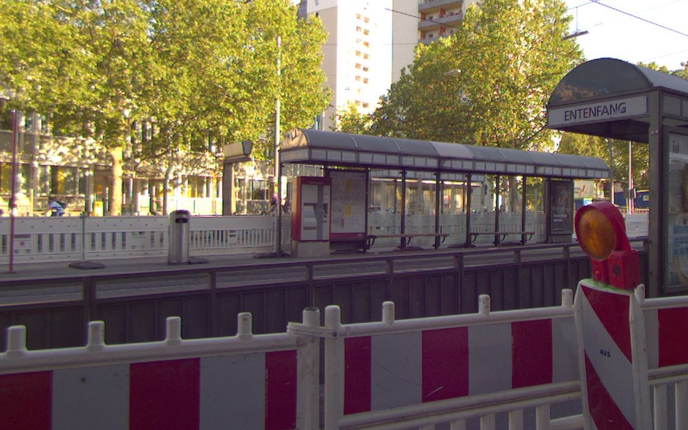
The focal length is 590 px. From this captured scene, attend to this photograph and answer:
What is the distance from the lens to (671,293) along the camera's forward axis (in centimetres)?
675

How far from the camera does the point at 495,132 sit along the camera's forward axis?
45.8m

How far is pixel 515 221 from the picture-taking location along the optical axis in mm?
20232

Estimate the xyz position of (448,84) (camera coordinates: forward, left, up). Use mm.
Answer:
(53009, -9632, 11449)

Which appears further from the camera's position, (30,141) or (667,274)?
(30,141)

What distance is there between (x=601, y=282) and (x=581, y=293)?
0.30 metres

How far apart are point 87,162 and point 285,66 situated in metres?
15.1

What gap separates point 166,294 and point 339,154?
6036mm

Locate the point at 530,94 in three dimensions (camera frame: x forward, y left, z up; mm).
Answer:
(42160, -13804, 8501)

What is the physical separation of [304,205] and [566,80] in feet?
28.3

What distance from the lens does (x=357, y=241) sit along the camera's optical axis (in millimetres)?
16445

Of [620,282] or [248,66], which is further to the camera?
[248,66]

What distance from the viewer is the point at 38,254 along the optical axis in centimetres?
1272

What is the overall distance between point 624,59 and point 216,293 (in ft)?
22.0

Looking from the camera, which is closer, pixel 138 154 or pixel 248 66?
pixel 248 66

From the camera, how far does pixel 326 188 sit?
15186 mm

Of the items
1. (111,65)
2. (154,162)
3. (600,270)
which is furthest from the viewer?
(154,162)

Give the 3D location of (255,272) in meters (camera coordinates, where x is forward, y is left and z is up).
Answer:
(12.04, 1.73, -1.10)

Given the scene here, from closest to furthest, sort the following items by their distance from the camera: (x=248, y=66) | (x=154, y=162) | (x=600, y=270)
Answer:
(x=600, y=270)
(x=248, y=66)
(x=154, y=162)

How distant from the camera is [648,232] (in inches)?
257

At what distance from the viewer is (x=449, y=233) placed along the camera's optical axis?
1861cm

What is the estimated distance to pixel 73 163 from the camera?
137ft

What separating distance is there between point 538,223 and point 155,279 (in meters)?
14.4
